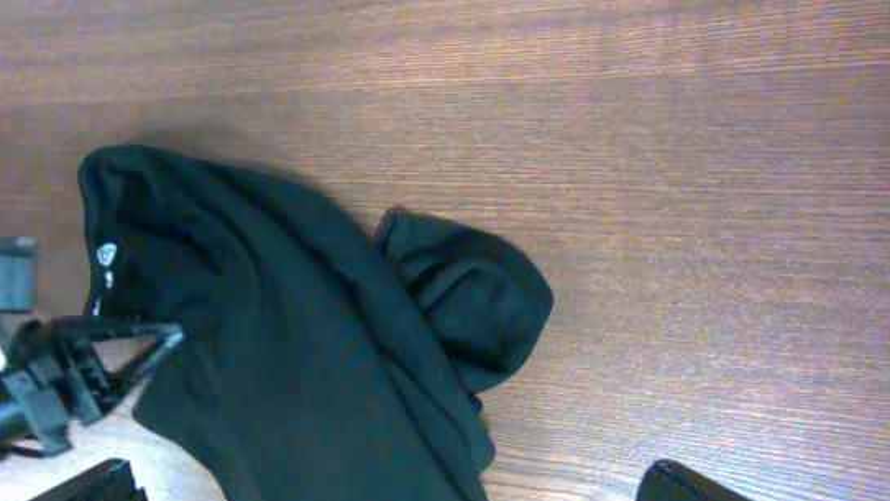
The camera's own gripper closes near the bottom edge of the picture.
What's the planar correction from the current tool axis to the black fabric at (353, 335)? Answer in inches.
1.0 inches to the left; 4.1 inches down
